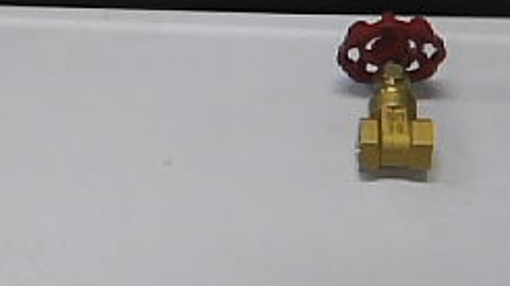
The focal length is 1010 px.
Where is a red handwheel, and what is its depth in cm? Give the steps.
Pixel: (411, 44)
Edge pixels: (340, 49), (441, 45)
Apparent size = √((441 - 340)² + (49 - 45)²) = 101 px
True size ≈ 4.9 cm
Distance from the camera = focal length × true size / apparent size = 1010 × 4.9 / 101 = 49.0 cm
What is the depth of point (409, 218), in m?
0.459
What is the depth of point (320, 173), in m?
0.477
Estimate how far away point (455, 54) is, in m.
0.533
